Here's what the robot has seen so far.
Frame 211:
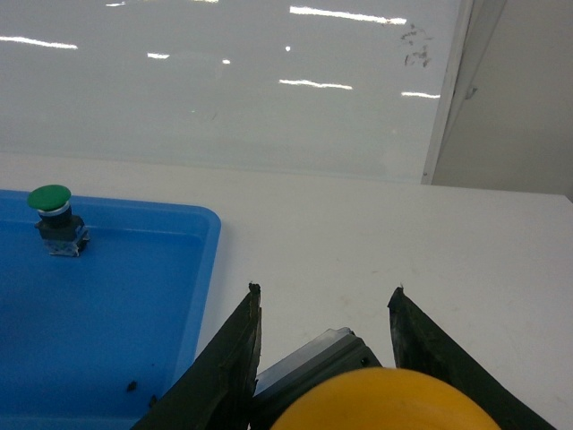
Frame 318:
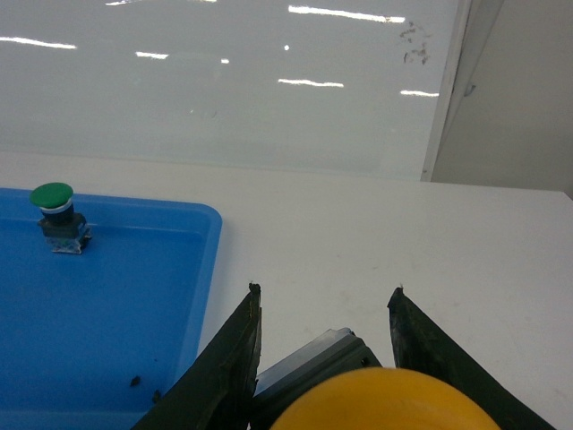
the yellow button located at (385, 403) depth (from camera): 6 cm
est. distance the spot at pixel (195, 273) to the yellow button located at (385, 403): 36 cm
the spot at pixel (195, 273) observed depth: 40 cm
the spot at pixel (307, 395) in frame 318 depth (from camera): 6 cm
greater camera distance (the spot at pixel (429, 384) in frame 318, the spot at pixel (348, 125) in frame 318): the spot at pixel (348, 125) in frame 318
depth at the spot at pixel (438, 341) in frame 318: 8 cm
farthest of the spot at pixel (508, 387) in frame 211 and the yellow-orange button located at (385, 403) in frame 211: the spot at pixel (508, 387) in frame 211
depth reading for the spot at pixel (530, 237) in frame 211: 54 cm
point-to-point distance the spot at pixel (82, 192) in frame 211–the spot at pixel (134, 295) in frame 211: 21 cm
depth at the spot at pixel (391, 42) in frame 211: 54 cm
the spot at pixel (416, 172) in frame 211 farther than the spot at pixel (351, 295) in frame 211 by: 21 cm
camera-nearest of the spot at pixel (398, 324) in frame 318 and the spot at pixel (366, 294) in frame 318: the spot at pixel (398, 324) in frame 318
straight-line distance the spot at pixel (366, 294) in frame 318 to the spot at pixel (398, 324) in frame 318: 33 cm
